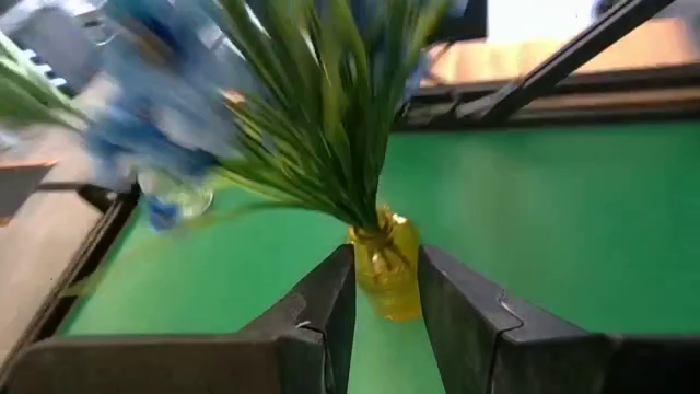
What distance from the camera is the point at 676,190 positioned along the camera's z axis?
333mm

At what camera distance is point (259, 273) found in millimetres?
401

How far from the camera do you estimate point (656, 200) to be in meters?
0.332

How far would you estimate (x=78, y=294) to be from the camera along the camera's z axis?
1.478 feet

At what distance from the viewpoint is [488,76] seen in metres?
0.484

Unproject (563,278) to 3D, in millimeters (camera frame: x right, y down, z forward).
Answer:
(188, 70, 314)

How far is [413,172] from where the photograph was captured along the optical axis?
427 millimetres

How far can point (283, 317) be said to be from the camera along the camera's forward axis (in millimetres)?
63

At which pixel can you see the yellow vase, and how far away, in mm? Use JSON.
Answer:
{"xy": [385, 266], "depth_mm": 251}

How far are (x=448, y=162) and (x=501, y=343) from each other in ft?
1.255

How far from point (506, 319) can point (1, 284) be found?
7.772 ft

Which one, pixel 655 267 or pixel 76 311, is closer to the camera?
pixel 655 267

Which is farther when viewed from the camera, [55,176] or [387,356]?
[55,176]

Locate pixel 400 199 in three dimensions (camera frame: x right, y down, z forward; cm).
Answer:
(5.4, -0.1, 41.0)

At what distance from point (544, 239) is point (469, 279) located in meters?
0.304

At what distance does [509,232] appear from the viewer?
0.352m

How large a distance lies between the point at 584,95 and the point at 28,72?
58.5 cm

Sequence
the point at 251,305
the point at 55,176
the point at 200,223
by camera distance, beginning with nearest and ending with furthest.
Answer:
1. the point at 251,305
2. the point at 200,223
3. the point at 55,176
